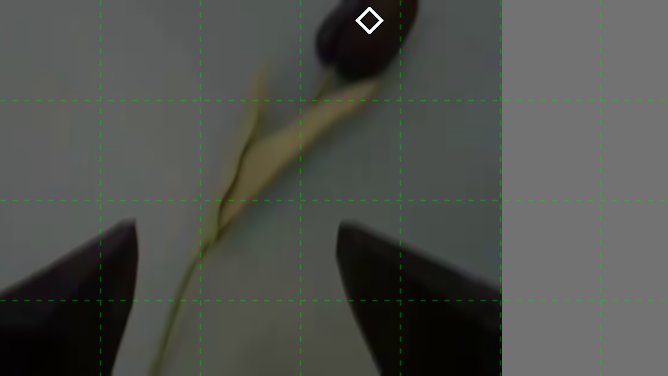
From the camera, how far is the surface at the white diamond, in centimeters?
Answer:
15.4
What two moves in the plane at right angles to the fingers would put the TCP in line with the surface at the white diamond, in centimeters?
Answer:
right by 5.6, then up by 5.9
